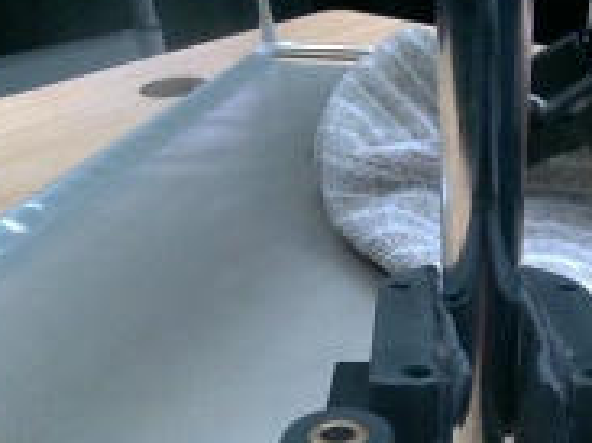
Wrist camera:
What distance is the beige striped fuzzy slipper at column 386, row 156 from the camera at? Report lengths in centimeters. 30.4 cm
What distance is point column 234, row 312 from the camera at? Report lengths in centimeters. 28.9 cm
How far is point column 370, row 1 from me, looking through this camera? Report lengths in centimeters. 153.1 cm
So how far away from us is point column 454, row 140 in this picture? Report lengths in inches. 3.2 in
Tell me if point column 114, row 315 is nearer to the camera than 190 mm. no
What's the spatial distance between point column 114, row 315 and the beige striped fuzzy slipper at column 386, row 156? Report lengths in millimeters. 130 mm
